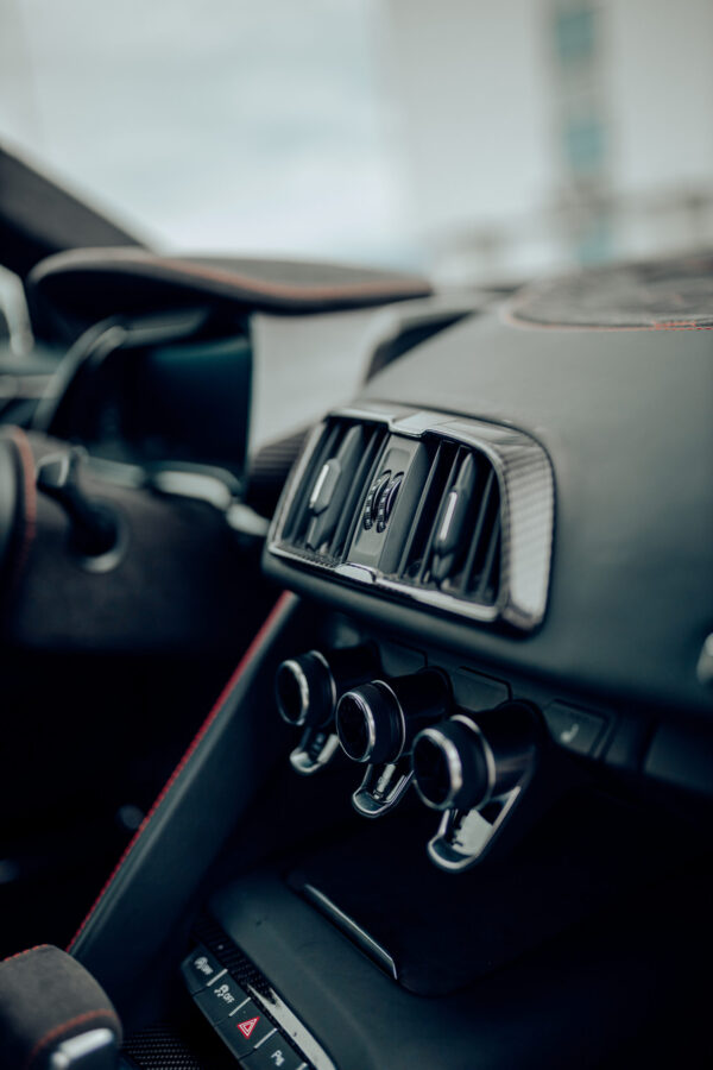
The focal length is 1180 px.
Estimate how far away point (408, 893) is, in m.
0.635
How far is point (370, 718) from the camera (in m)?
0.554
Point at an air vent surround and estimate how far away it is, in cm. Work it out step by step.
Location: (434, 514)
Endpoints: (291, 478), (550, 545)
Apparent span = √((550 − 291)² + (545 − 478)²) = 268 px
Actual span ≈ 12.7 cm
Depth = focal length × actual span ÷ apparent span = 1180 × 12.7 ÷ 268 = 55.9 cm
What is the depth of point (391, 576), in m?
0.565
